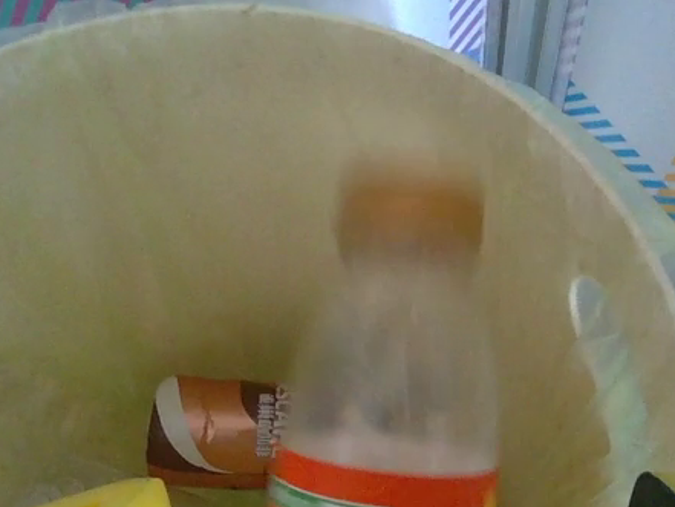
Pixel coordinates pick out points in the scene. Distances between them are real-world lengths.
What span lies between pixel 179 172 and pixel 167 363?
12.8 centimetres

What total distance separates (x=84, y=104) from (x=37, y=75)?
0.01m

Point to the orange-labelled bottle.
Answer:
[395, 493]

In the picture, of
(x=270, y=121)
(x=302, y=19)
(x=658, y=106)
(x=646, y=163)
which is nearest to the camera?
(x=302, y=19)

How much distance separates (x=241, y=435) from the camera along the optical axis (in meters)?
0.31

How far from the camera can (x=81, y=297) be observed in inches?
10.31

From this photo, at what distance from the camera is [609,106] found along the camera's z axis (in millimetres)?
326

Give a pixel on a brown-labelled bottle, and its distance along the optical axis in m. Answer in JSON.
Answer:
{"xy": [211, 425], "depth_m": 0.309}

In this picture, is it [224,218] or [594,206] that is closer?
[594,206]

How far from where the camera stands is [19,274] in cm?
23.5

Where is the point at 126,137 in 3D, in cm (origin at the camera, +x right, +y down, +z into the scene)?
(-7.3, -4.0, 21.8)

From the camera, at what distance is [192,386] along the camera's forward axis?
316mm

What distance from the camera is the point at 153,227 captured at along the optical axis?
254mm

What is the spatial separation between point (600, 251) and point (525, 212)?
1.12 inches

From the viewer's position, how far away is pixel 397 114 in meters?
0.19

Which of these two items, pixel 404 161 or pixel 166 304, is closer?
pixel 404 161

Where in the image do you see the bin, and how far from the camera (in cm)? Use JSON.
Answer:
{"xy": [92, 187], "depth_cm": 22.9}

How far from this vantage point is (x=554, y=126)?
0.15m

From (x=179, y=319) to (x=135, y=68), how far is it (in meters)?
0.14

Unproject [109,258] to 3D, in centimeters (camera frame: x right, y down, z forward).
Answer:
(-9.3, 0.2, 25.6)
